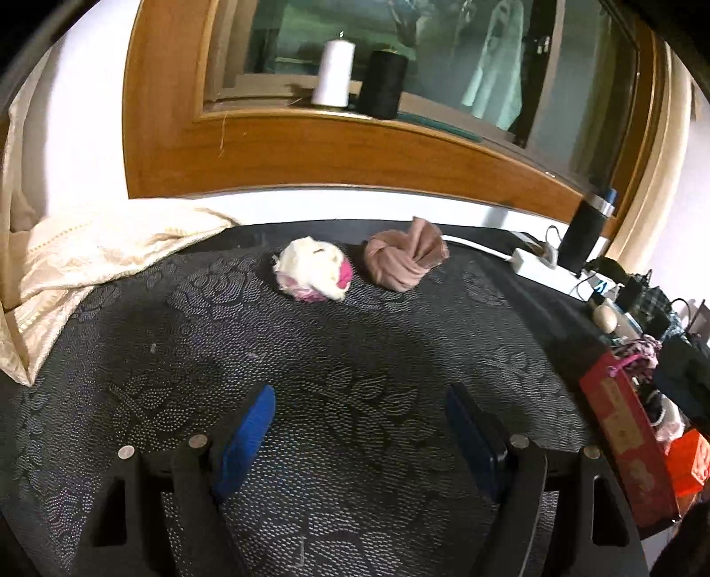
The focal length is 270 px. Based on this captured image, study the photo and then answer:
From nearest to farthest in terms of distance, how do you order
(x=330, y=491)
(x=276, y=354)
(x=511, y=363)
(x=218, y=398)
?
(x=330, y=491) < (x=218, y=398) < (x=276, y=354) < (x=511, y=363)

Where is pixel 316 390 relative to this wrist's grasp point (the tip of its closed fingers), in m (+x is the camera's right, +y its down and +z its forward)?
(-0.030, 0.021, 0.058)

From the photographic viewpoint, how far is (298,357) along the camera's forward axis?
20.7cm

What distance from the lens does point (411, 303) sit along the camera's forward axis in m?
0.280

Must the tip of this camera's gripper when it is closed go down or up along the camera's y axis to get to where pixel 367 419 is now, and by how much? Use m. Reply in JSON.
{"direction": "down", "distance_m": 0.039}

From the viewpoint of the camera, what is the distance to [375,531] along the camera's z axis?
12.1 cm

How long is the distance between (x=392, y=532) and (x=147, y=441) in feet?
0.551

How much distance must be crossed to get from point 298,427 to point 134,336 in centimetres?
16.8

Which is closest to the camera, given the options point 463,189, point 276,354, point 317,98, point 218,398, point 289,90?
point 218,398

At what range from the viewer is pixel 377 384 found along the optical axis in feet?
0.661

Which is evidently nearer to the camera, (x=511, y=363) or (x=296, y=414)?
(x=296, y=414)

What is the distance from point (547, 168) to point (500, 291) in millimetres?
587

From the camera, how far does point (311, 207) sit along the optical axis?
1.246 ft

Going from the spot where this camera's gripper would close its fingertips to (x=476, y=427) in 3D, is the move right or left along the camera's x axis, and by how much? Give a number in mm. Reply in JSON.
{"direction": "right", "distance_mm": 40}

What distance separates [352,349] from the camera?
8.73 inches

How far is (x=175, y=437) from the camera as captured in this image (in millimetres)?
137

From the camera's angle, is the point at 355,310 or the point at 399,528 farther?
the point at 355,310

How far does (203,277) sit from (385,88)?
1.077 feet

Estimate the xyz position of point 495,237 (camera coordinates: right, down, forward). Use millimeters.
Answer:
(275, -151, 488)

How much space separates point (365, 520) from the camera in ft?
0.414

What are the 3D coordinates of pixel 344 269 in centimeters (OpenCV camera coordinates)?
(-1.3, -3.9, 24.6)

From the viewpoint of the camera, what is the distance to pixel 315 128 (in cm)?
29.2

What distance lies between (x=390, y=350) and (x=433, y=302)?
3.58 inches

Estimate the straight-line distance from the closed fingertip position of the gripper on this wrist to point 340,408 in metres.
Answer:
0.061

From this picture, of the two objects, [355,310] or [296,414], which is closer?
[296,414]

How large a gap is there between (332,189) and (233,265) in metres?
0.190

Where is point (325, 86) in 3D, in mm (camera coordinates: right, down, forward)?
(-44, -299, 269)
